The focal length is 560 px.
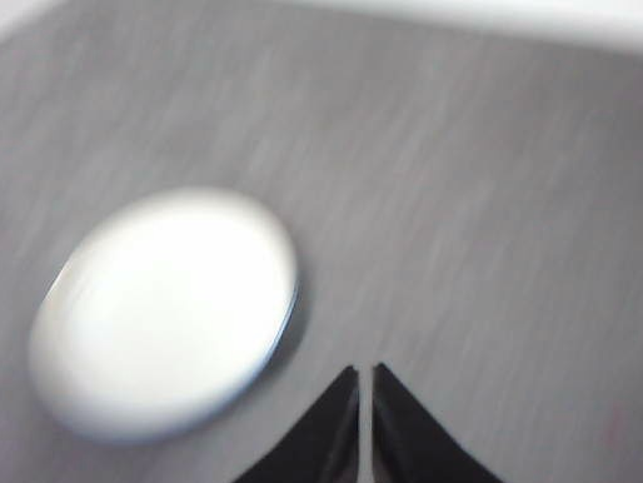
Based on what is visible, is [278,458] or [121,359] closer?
[278,458]

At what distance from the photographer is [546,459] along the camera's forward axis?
39.2 cm

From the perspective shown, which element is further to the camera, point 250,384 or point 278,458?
point 250,384

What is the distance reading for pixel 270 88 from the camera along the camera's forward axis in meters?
0.746

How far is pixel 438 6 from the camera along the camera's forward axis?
0.801 metres

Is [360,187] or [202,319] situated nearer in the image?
[202,319]

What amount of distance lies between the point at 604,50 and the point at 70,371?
72.2 cm

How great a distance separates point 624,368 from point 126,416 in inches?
15.47

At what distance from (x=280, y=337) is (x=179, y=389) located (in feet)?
0.289

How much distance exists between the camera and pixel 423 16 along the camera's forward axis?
0.821 m

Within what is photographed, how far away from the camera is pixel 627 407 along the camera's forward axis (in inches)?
16.14

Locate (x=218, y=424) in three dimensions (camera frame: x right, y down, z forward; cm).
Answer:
(-7.9, 14.1, 43.9)

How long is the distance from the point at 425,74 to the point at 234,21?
31.6 cm

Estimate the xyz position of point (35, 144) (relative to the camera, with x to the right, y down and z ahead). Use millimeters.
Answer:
(-342, -117, 711)

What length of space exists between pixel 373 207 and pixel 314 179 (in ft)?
0.261

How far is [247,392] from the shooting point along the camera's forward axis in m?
0.455

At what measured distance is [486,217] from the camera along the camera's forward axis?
557mm

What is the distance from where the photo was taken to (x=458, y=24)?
0.801m

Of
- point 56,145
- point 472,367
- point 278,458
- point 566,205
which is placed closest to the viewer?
point 278,458

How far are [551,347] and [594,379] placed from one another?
41mm

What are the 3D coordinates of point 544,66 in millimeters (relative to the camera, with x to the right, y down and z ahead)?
(289, -226, 716)

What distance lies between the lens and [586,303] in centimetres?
47.6

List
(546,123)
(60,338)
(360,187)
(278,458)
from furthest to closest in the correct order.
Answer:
(546,123), (360,187), (60,338), (278,458)
